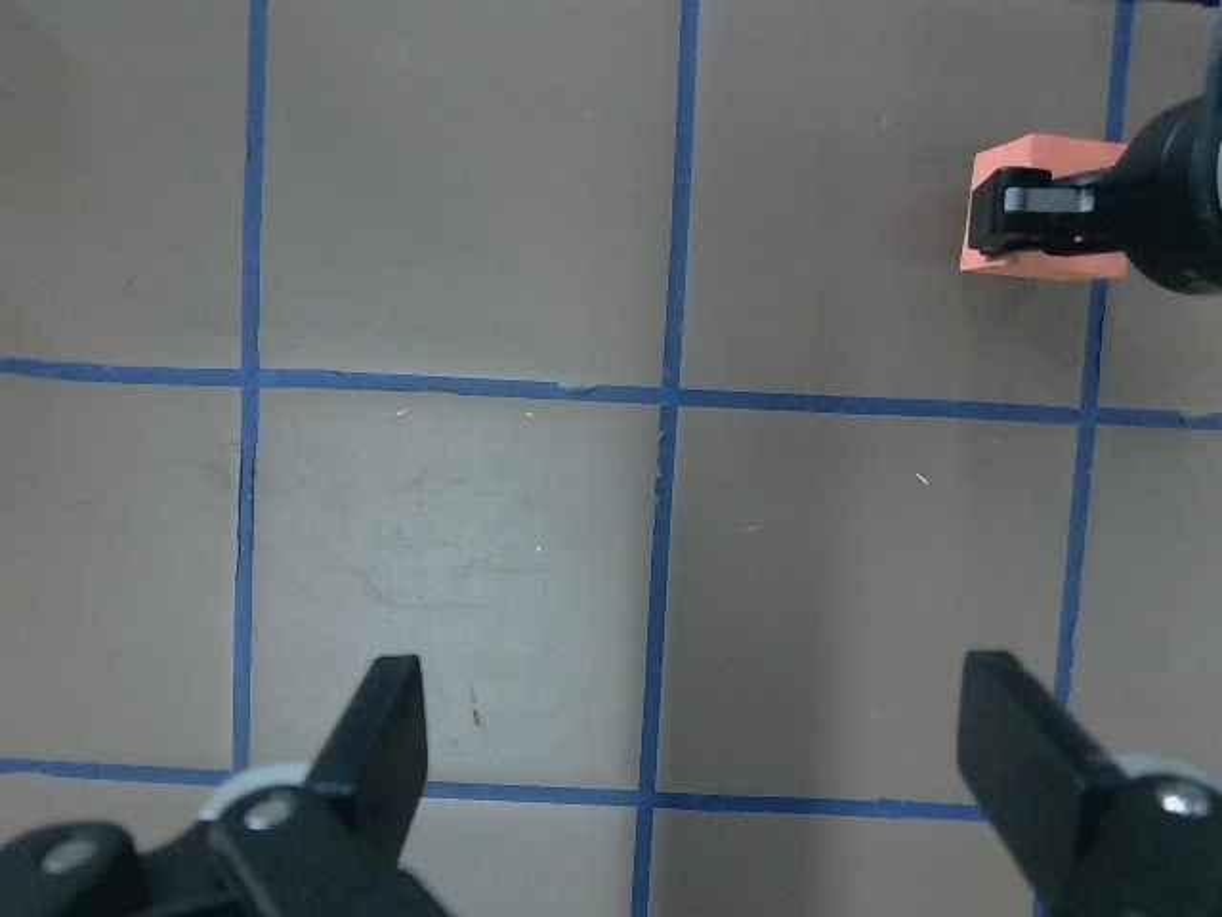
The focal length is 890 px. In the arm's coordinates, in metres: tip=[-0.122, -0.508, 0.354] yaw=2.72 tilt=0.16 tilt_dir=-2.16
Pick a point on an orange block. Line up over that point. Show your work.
Orange block: at (1045, 151)
Spot straight below the gripper: (645, 492)
Gap right in the picture ≈ 0.203 m
Gap up in the picture ≈ 0.175 m
Picture right, in the arm's axes = (cos(yaw), sin(yaw)) = (cos(2.72), sin(2.72)) = (-0.912, 0.409)
Picture up, in the arm's axes = (-sin(yaw), cos(yaw)) = (-0.409, -0.912)
Move = gap right · picture right + gap up · picture up = 0.203 · (-0.912, 0.409) + 0.175 · (-0.409, -0.912) = (-0.257, -0.077) m
Target = tip + move = (-0.122, -0.508) + (-0.257, -0.077) = (-0.379, -0.585) m
Length of the move = √((-0.257)² + (-0.077)²) = 0.268 m
Lined up before the move (within 0.02 m)? 0.268 ≥ 0.02, so no
